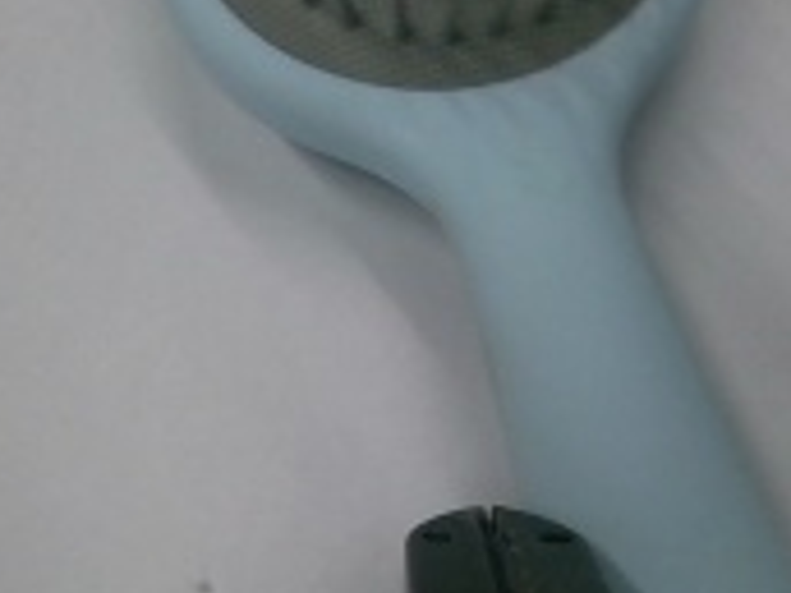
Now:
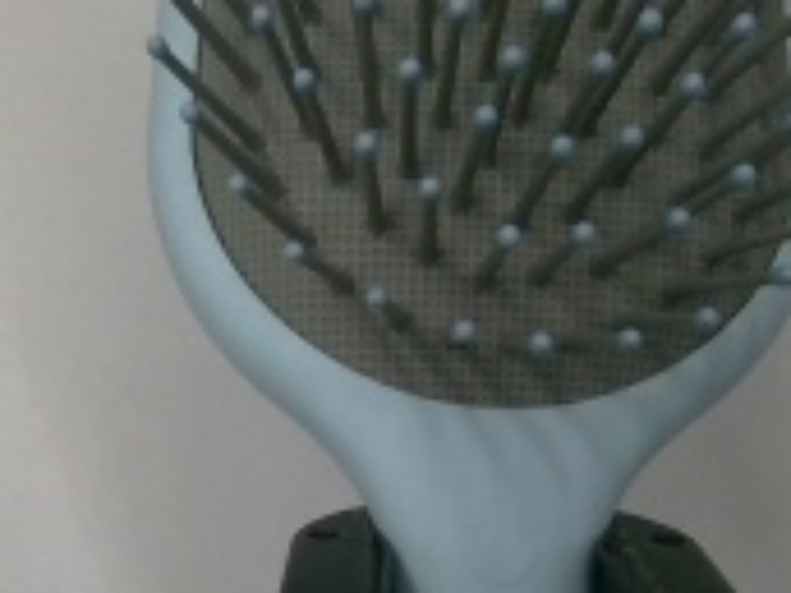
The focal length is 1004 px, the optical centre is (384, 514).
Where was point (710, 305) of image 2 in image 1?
moved
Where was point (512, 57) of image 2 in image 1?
out of view
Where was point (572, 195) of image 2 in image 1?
out of view
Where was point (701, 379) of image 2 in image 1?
moved
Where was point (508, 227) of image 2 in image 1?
out of view
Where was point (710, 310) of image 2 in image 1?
moved
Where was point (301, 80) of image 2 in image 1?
out of view
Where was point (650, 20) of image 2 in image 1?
out of view
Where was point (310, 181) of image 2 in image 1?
out of view
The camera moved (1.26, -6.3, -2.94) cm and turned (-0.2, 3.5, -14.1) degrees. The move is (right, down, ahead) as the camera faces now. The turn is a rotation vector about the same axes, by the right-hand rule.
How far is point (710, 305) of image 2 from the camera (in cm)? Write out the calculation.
Match in image 1: it moved, so can't triangulate
Estimated depth ≈ 10.2 cm
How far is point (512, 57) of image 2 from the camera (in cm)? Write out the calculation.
Match in image 1: out of view, so can't triangulate
Estimated depth ≈ 9.2 cm
